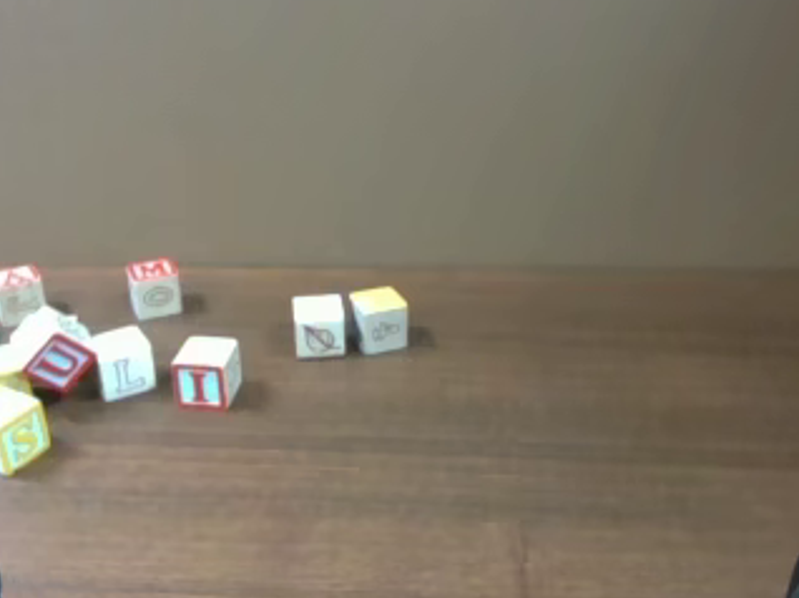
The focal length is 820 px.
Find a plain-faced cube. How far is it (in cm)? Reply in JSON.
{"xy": [380, 307], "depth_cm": 50.7}
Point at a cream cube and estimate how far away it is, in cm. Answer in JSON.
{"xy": [317, 307], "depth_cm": 50.6}
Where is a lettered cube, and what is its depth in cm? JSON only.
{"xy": [1, 420], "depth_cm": 39.4}
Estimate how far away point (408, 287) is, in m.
0.605
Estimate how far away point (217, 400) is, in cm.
45.7
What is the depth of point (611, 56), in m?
0.572
